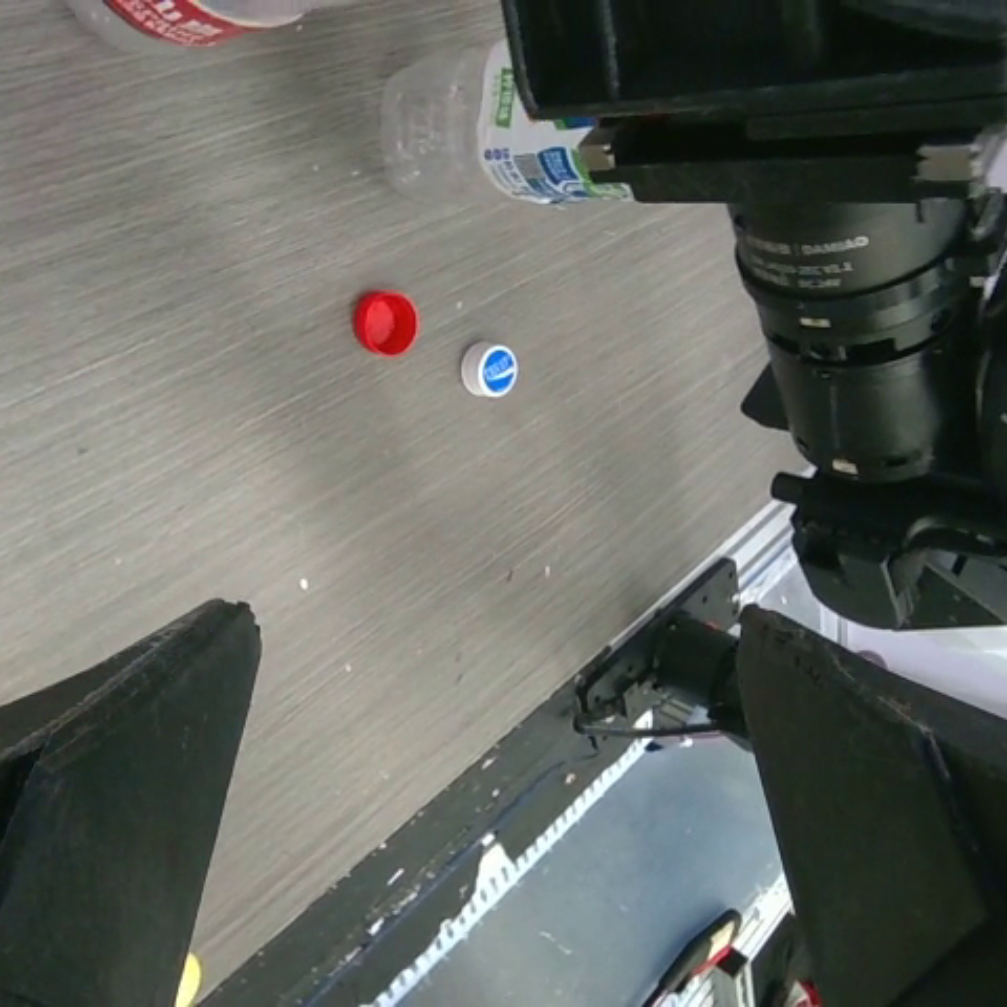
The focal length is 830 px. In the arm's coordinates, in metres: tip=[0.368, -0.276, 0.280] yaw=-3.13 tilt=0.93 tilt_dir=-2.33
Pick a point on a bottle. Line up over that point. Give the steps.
Bottle: pixel (458, 131)
Going straight down, the gripper lands at: (60, 429)
Offset right in the picture ≈ 0.153 m
Offset up in the picture ≈ 0.121 m
Picture right, in the arm's axes = (cos(yaw), sin(yaw)) = (cos(-3.13), sin(-3.13)) = (-1.000, -0.012)
Picture up, in the arm's axes = (-sin(yaw), cos(yaw)) = (0.012, -1.000)
Move = offset right · picture right + offset up · picture up = 0.153 · (-1.000, -0.012) + 0.121 · (0.012, -1.000) = (-0.152, -0.123) m
New position = tip + move = (0.368, -0.276) + (-0.152, -0.123) = (0.216, -0.399) m
Distance to move = √((-0.152)² + (-0.123)²) = 0.196 m
Lined up to begin with (within 0.02 m)? 0.196 ≥ 0.02, so no
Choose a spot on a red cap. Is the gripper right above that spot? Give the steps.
Red cap: pixel (382, 315)
Going straight down, the gripper lands at: (60, 429)
Offset right in the picture ≈ 0.155 m
Offset up in the picture ≈ 0.041 m
Picture right, in the arm's axes = (cos(yaw), sin(yaw)) = (cos(-3.13), sin(-3.13)) = (-1.000, -0.012)
Picture up, in the arm's axes = (-sin(yaw), cos(yaw)) = (0.012, -1.000)
Move = offset right · picture right + offset up · picture up = 0.155 · (-1.000, -0.012) + 0.041 · (0.012, -1.000) = (-0.155, -0.043) m
New position = tip + move = (0.368, -0.276) + (-0.155, -0.043) = (0.213, -0.319) m
Distance to move = √((-0.155)² + (-0.043)²) = 0.161 m
Lined up (within 0.02 m)? 0.161 ≥ 0.02, so no
